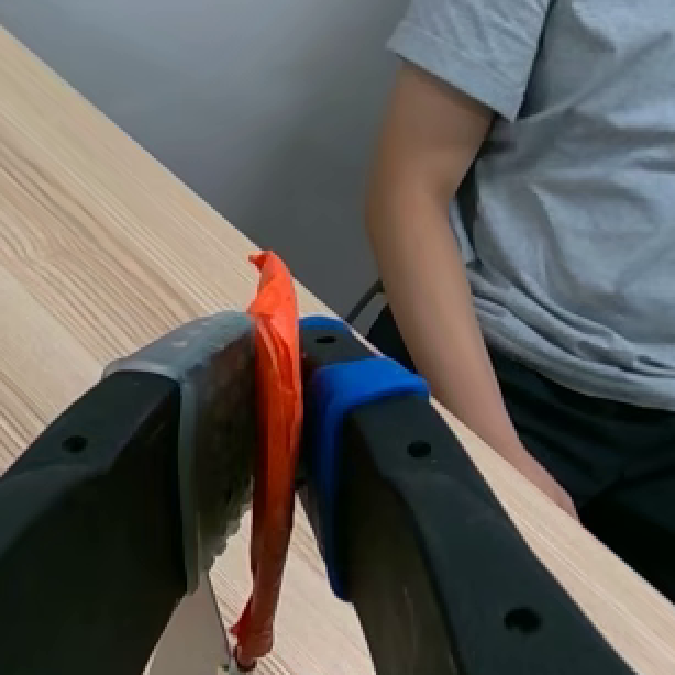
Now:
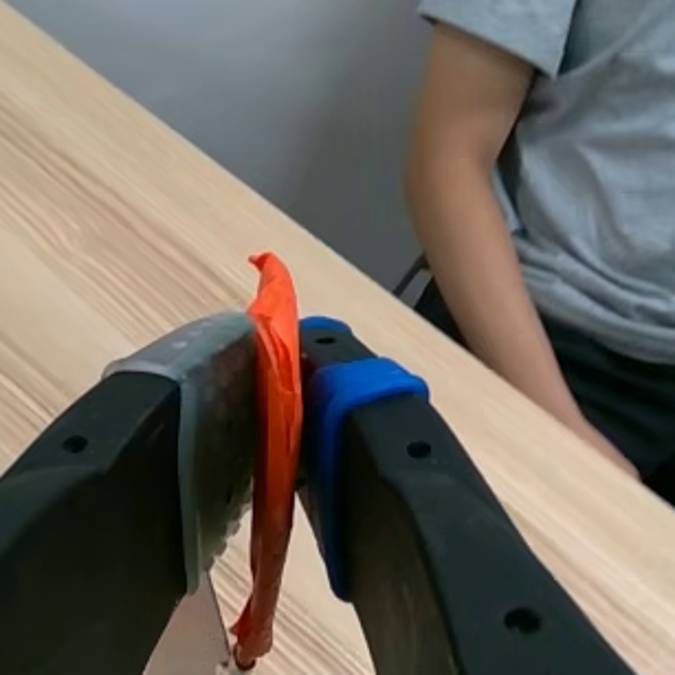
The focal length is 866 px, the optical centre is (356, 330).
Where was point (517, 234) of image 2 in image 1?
[471, 266]
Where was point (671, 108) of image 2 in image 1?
[622, 159]
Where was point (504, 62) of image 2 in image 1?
[465, 105]
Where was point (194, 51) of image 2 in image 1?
[169, 68]
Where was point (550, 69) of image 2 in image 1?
[509, 114]
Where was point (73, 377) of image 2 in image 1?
[30, 382]
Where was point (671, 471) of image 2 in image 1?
[605, 502]
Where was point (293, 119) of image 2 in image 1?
[262, 140]
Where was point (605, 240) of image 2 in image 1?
[553, 278]
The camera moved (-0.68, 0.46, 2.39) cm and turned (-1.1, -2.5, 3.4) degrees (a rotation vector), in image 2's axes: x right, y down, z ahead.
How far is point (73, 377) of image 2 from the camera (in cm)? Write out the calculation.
Same point in image 1: (30, 382)
Lens distortion: small
With the camera's turn undone = (30, 382) rotated by (1.1, 2.5, -3.4) degrees = (76, 382)
Parallax in y = 382 - 377 = 5 px, too small to triangulate
Estimated depth ~ 46.6 cm
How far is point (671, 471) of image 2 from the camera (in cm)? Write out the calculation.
Same point in image 1: (605, 502)
Lens distortion: small
With the camera's turn undone = (605, 502) rotated by (1.1, 2.5, -3.4) degrees = (655, 471)
Parallax in x = 655 - 671 = -16 px
Pixels from centre = 655 - 356 = 299 px
Depth = (focal length * move right - pixels from centre * move ahead) / parallax = (866 * (-0.68) - 299 * 2.39) / (-16) = (-588.88 - 714.61) / (-16) = -1303.49 / (-16) = 81.5 cm
